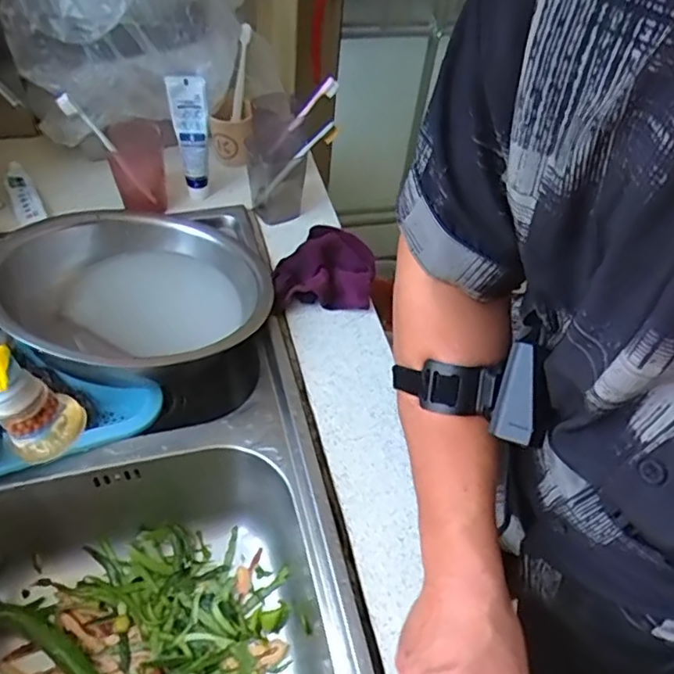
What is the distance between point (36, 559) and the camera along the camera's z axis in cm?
66.8

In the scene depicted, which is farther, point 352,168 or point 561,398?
point 352,168

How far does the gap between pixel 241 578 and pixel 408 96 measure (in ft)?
4.273

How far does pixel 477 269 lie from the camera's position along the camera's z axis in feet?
1.290

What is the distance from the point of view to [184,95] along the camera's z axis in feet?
2.469

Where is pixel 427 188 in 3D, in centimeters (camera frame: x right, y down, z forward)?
(6.0, -9.8, 39.0)

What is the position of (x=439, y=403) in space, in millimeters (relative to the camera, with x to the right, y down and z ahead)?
(72, 46, 414)

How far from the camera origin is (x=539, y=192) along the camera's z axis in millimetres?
314

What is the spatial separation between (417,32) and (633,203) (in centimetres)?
141.1

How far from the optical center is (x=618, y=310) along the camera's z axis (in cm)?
29.4

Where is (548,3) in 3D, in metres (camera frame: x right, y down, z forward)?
(0.091, -0.144, 0.254)

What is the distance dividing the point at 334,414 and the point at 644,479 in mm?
353

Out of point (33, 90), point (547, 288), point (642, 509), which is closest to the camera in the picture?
point (642, 509)

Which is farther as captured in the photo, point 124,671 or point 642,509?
point 124,671

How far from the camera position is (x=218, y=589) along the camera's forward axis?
2.202 feet

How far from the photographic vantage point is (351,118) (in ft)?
4.753

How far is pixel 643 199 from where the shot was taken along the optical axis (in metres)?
0.256

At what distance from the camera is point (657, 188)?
24.8 centimetres

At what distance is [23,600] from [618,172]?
0.723 meters

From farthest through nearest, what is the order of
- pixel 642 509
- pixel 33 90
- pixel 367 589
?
pixel 33 90 > pixel 367 589 > pixel 642 509

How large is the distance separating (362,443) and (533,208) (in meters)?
0.350

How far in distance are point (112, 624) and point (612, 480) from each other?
1.863 ft

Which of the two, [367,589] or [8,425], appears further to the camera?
[367,589]
